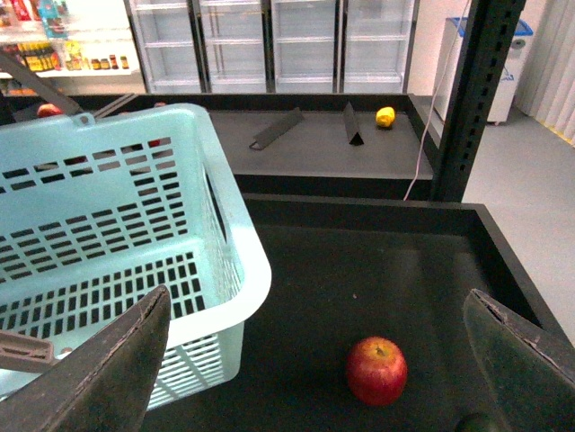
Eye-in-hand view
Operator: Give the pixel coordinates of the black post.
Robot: x=466, y=99
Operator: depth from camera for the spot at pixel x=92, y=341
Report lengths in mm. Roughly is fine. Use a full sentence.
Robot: The camera sees the spot at pixel x=92, y=341 at a depth of 73 mm.
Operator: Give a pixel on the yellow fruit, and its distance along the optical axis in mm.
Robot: x=384, y=116, 1281 mm
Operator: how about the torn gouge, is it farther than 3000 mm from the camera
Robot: I don't see the torn gouge anywhere in the frame.
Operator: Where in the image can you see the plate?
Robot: I can't find the plate in this picture.
